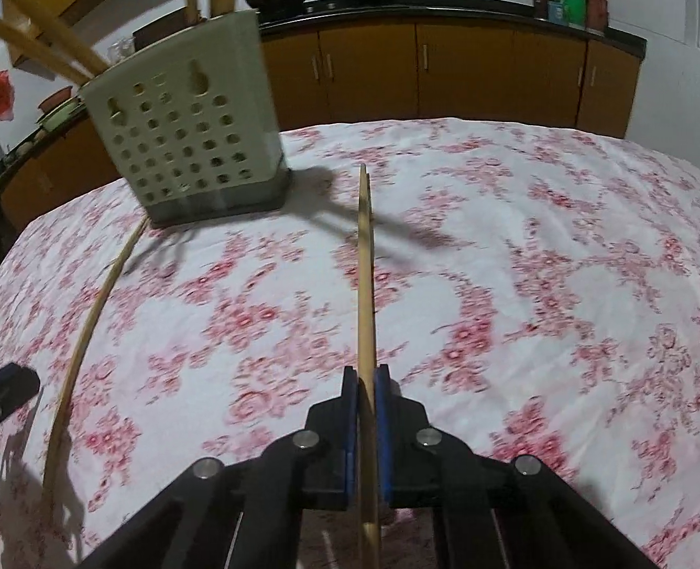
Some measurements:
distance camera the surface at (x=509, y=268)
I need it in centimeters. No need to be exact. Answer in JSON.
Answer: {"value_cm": 16}
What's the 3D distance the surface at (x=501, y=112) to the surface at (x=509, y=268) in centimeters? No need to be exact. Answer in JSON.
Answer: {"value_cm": 141}
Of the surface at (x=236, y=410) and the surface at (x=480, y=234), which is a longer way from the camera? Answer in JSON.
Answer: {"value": "surface at (x=480, y=234)"}
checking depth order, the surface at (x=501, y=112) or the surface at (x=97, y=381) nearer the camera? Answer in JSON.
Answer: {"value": "surface at (x=97, y=381)"}
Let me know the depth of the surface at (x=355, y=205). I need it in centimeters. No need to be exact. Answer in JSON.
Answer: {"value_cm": 22}
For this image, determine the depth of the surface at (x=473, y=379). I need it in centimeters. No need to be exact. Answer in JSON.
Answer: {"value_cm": 13}
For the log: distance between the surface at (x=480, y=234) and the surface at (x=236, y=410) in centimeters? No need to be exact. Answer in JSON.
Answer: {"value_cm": 17}
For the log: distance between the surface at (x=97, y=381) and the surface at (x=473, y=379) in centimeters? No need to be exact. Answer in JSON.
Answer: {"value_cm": 21}
